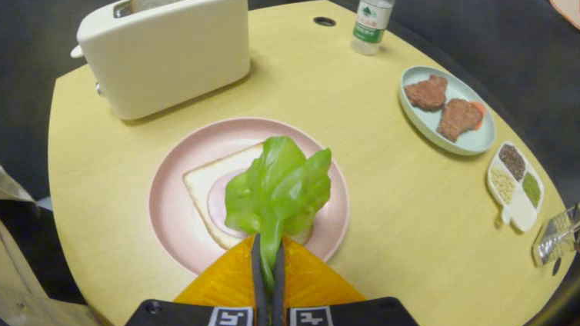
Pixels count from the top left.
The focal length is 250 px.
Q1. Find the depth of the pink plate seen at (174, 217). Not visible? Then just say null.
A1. 24.0 centimeters.

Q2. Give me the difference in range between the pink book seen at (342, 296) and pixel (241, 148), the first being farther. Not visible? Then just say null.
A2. null

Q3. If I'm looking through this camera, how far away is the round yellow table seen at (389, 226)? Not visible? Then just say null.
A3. 27.9 centimeters.

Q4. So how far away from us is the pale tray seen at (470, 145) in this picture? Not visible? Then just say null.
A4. 33.8 centimeters.

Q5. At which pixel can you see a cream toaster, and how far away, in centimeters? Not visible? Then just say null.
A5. (166, 56), 24.6 centimeters

